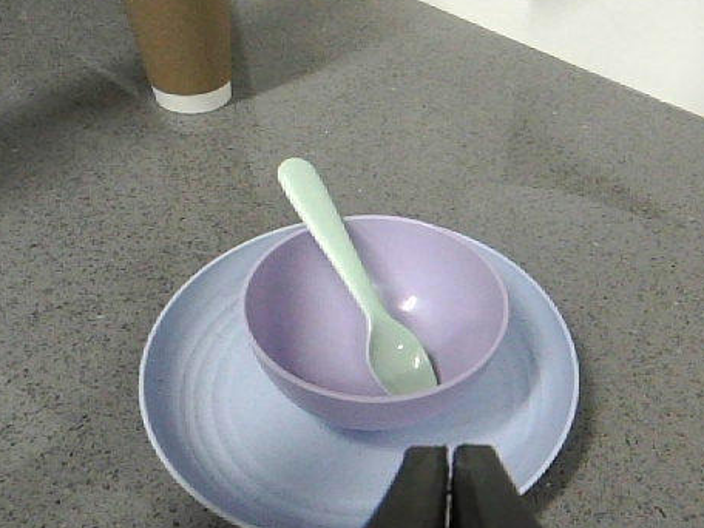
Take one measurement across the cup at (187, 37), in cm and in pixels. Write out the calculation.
Actual size ≈ 6.4 cm
Opposite edges: (135, 39), (229, 36)
Size in the image = √((229 - 135)² + (39 - 36)²) = 94 px
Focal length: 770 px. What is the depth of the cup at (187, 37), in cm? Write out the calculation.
Distance from the camera = focal length · actual size / size in the image = 770 · 6.4 / 94 = 52.4 cm
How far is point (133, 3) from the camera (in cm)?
52.0
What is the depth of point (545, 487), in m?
0.373
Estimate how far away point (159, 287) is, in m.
0.450
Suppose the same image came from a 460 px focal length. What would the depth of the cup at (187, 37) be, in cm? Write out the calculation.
Distance from the camera = focal length · actual size / size in the image = 460 · 6.4 / 94 = 31.3 cm
